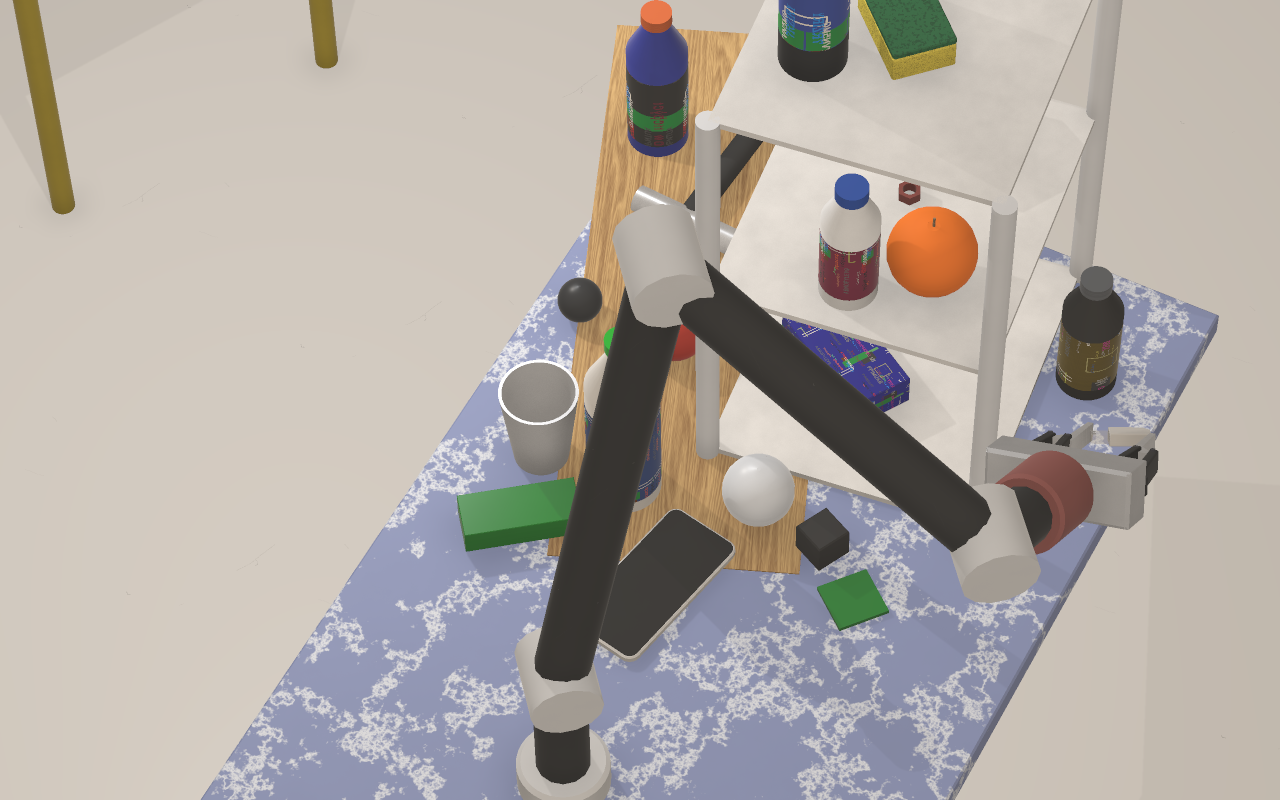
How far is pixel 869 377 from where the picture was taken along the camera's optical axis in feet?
13.64

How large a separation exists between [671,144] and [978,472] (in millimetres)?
539

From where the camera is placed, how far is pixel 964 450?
4153 millimetres

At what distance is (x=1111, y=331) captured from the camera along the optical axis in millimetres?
4114

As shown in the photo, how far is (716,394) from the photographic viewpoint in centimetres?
408.1

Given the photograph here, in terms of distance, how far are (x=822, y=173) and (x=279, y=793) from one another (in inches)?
29.05

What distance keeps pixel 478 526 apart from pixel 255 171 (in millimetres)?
1415

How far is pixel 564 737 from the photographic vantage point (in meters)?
3.85

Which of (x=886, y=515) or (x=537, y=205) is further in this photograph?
(x=537, y=205)

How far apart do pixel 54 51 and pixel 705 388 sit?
170.3cm

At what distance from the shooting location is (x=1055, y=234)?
5336 mm

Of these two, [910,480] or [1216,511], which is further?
[1216,511]

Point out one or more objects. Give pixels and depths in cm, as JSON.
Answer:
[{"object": "ball", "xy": [580, 300], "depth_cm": 422.1}, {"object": "block", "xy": [515, 514], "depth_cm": 409.2}]

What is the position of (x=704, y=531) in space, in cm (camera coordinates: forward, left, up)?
(410.1, -5.9, -12.0)

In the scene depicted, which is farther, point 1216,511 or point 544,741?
point 1216,511

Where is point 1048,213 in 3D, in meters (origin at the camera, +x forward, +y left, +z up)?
(4.014, -0.366, 0.167)

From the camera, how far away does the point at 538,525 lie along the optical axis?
4.09 m

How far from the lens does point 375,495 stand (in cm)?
512.7
